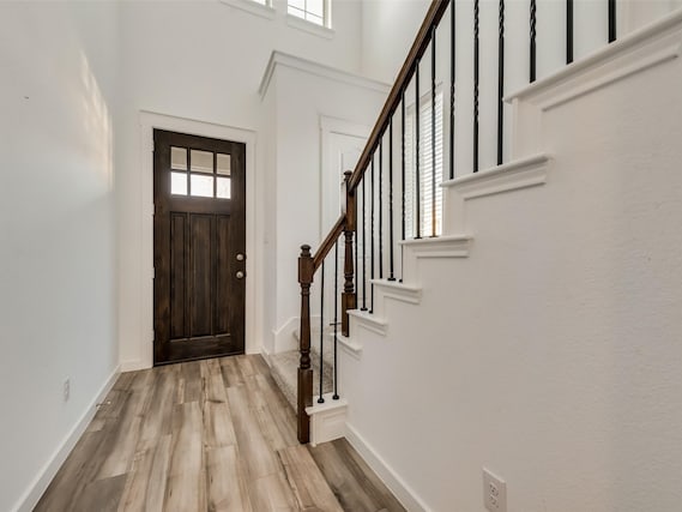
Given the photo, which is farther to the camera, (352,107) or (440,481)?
(352,107)

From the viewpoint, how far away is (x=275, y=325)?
2.93 meters

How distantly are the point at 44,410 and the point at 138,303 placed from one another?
159 centimetres

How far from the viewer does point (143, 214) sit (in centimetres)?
301

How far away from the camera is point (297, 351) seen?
2.86 meters

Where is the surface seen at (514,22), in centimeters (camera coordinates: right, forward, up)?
(120, 211, 162)

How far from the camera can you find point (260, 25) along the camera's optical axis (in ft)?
11.5

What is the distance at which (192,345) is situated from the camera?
3162 mm

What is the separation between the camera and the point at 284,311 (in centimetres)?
289

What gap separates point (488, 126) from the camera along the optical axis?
228cm

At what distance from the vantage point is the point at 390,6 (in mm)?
3468

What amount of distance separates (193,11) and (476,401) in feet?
13.9

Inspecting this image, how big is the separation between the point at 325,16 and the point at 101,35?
104 inches

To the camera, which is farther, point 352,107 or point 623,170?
point 352,107

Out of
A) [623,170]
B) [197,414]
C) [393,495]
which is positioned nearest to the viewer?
[623,170]

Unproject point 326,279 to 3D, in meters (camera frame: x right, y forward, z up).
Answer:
(-0.14, 3.06, -0.24)

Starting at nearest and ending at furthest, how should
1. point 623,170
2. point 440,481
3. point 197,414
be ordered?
point 623,170 → point 440,481 → point 197,414

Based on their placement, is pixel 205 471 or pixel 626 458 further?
pixel 205 471

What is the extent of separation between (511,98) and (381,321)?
3.30ft

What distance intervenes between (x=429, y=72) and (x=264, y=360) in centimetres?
324

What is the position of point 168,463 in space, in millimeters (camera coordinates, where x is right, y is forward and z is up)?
(-920, 1650, -1107)

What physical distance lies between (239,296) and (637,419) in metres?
3.23

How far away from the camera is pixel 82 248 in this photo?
6.65 feet
